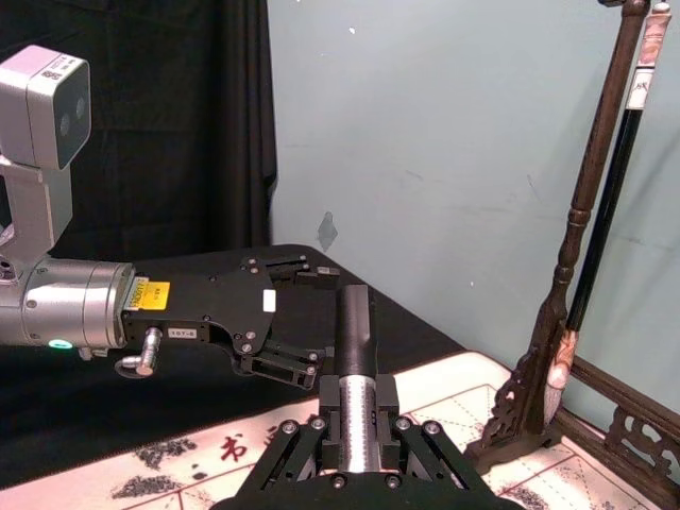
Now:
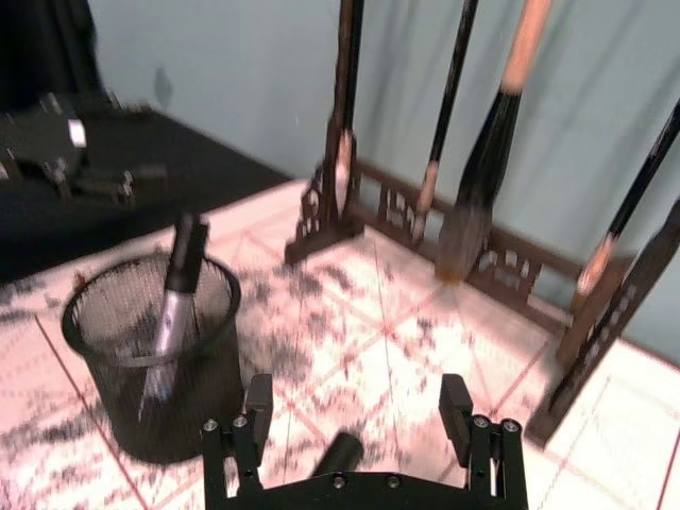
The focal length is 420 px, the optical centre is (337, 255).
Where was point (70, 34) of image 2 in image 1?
[255, 183]
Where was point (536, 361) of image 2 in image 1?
out of view
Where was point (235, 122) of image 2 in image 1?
[399, 271]
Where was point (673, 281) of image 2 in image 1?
out of view
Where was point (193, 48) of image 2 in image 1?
[364, 197]
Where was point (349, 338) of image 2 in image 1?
out of view
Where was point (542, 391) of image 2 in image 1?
out of view
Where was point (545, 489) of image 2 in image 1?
out of view
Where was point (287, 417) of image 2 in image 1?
out of view
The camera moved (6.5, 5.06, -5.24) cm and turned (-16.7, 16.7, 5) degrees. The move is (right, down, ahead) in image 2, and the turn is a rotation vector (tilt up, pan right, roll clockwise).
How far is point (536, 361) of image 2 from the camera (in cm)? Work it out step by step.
Same point in image 1: out of view, so can't triangulate
Estimated depth ≈ 36.4 cm
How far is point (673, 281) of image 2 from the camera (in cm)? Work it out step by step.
Same point in image 1: out of view, so can't triangulate
Estimated depth ≈ 32.3 cm
